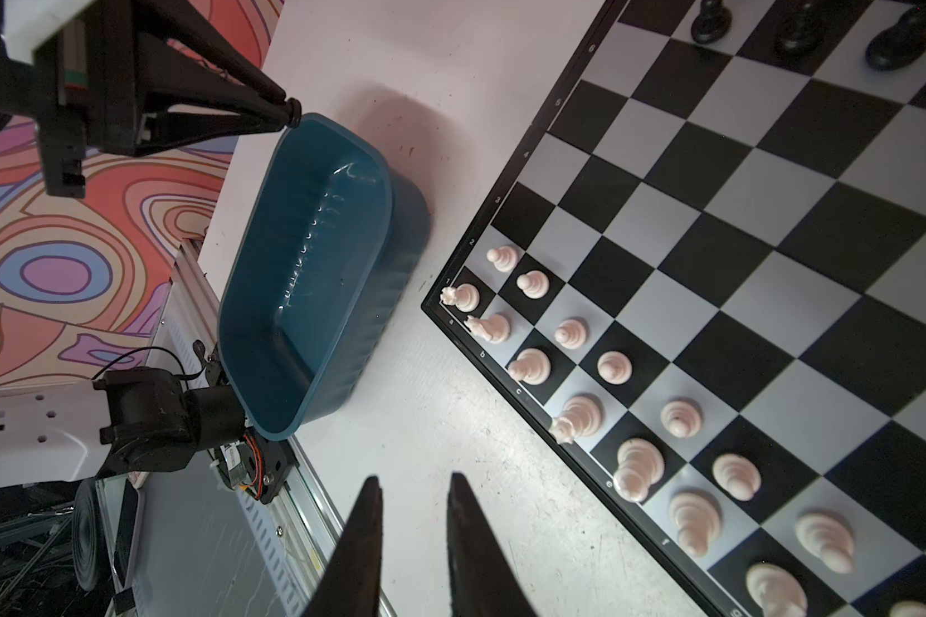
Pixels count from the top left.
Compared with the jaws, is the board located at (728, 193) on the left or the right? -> Right
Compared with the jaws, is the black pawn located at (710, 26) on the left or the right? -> Right
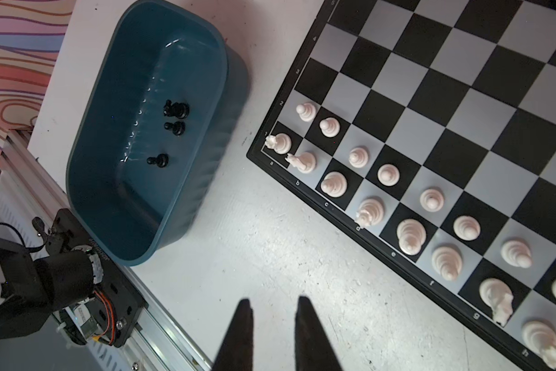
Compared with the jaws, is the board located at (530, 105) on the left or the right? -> Right
